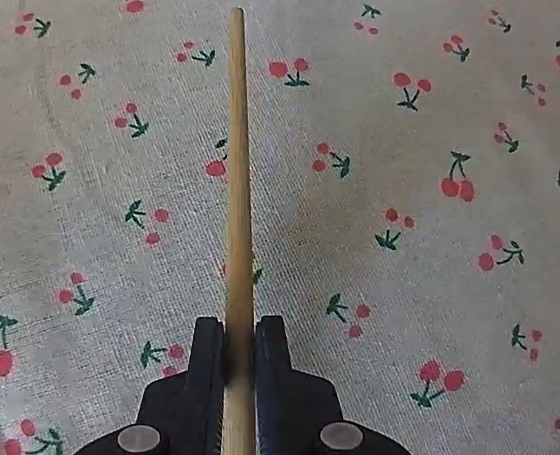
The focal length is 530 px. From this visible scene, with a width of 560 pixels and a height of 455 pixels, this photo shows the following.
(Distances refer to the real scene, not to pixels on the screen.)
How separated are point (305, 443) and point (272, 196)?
94 mm

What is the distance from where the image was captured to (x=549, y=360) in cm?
15.5

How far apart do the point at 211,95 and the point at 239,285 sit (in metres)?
0.069

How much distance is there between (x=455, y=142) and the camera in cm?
17.5

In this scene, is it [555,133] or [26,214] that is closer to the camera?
[26,214]

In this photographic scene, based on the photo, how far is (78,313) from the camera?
140 millimetres

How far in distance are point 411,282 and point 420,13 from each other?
0.107 m

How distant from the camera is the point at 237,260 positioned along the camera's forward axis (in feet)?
0.438

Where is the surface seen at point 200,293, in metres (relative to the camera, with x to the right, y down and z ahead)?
(-0.022, 0.019, 0.147)

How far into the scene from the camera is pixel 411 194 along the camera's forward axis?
0.166 metres

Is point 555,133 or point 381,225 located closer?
point 381,225

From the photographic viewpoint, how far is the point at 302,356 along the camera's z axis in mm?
146

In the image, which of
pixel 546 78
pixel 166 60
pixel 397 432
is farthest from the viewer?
pixel 546 78

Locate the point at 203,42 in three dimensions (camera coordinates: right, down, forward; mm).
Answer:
(-26, -63, 173)

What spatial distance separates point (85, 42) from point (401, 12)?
0.389 feet

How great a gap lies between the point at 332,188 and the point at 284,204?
0.63 inches

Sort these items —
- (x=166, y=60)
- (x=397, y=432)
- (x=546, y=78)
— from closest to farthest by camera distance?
(x=397, y=432) < (x=166, y=60) < (x=546, y=78)

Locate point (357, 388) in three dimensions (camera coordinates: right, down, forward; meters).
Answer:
(0.022, 0.046, 0.145)

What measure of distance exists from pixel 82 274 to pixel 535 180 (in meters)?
0.154

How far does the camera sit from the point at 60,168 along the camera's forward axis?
152 mm

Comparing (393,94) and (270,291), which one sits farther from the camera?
(393,94)

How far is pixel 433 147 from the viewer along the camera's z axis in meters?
0.173

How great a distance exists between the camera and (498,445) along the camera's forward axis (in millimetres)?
144
